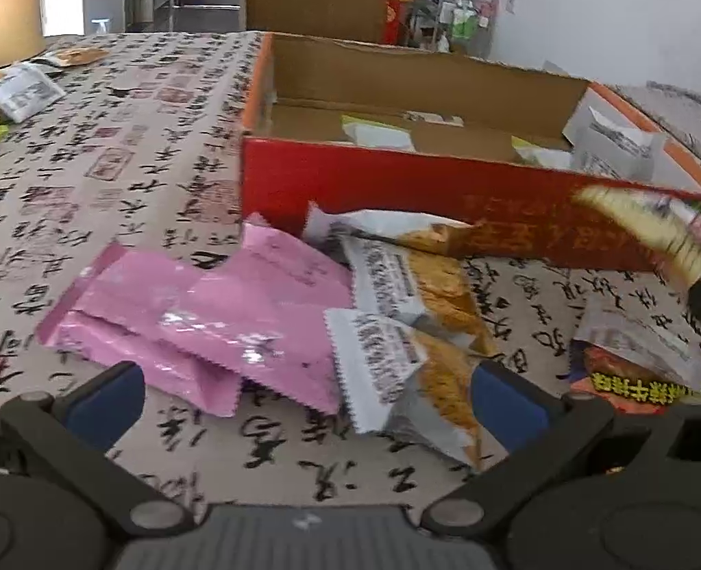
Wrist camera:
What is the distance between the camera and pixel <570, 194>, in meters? approx. 0.269 m
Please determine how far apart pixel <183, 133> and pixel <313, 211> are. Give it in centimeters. approx. 20.8 cm
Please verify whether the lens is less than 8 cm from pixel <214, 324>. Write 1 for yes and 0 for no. 0
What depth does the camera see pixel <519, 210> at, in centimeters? approx. 27.5 cm
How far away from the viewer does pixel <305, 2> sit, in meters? approx. 1.086 m
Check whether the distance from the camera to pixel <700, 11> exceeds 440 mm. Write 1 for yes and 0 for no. 1
